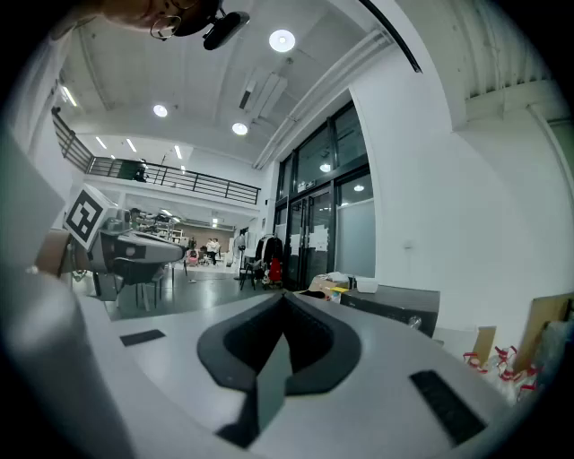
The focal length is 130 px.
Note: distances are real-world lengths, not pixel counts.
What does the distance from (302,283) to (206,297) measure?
2.111 m

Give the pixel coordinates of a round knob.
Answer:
[414,320]

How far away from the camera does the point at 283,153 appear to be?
15.413ft

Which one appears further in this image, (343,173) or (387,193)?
(343,173)

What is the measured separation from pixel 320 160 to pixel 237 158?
147.43 inches

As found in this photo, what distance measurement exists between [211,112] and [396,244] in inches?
246.88

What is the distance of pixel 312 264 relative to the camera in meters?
2.907

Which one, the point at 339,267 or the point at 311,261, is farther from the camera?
the point at 311,261

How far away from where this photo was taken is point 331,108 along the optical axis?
273.8 cm

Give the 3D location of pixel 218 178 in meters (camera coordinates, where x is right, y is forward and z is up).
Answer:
(-2.738, 4.851, 1.887)

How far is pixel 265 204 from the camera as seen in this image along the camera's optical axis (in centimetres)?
500.0

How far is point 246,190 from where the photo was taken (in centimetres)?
548.9

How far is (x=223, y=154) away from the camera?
193.74 inches

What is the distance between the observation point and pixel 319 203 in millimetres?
2980

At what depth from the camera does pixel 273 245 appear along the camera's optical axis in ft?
11.916

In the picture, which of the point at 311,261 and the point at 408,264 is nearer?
the point at 408,264

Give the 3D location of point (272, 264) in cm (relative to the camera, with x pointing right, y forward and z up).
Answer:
(-39.8, 339.8, -99.3)

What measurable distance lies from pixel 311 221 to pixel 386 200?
1841 mm
